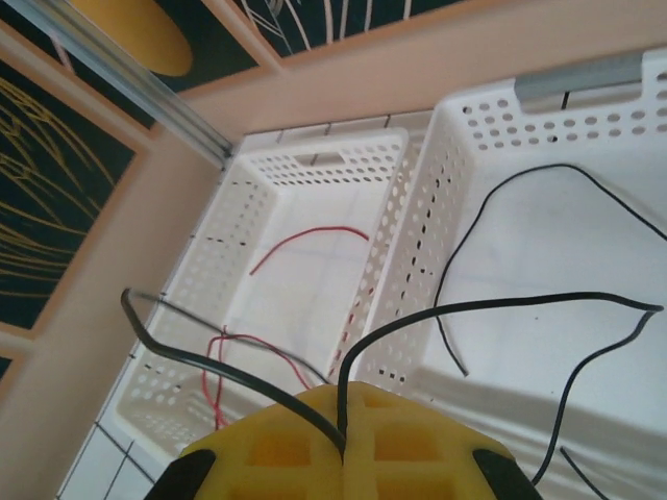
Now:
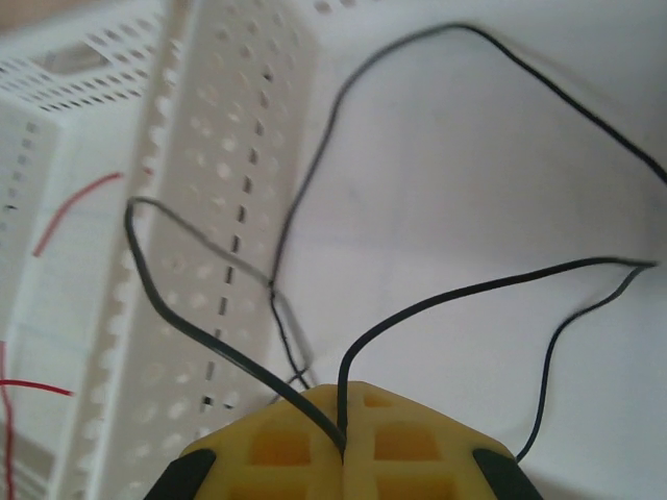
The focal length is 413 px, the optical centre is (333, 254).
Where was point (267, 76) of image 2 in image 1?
[449, 181]
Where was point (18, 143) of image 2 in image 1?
[256, 202]
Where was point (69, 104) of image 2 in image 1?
[295, 182]
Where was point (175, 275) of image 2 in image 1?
[399, 277]
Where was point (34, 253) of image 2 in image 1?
[250, 273]
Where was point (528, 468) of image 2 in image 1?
[599, 411]
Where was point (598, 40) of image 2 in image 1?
[650, 181]
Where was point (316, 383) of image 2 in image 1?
[461, 360]
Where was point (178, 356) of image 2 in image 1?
[393, 322]
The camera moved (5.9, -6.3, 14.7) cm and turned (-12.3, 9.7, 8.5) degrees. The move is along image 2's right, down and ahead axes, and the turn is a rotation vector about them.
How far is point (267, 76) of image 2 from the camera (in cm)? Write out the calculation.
In image 1: (449, 181)
Lens distortion: small
Corrected for the turn = (449, 181) rotated by (12.3, -9.7, -8.5) degrees = (362, 76)
Shift in x = 362 - 267 = 95 px
Pixels from centre = 362 - 333 = 29 px
Depth = (focal length × move right - pixels from centre × move ahead) / shift = (413 × 5.9 - 29 × 14.7) / 95 = (2436.7 - 426.3) / 95 = 2010.4 / 95 = 21.2 cm
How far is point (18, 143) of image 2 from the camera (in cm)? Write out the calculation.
In image 1: (256, 202)
Lens distortion: small
Corrected for the turn = (256, 202) rotated by (12.3, -9.7, -8.5) degrees = (160, 122)
Shift in x = 160 - 18 = 142 px
Pixels from centre = 160 - 333 = -173 px
Depth = (focal length × move right - pixels from centre × move ahead) / shift = (413 × 5.9 - (-173) × 14.7) / 142 = (2436.7 - (-2543.1)) / 142 = 4979.8 / 142 = 35.1 cm
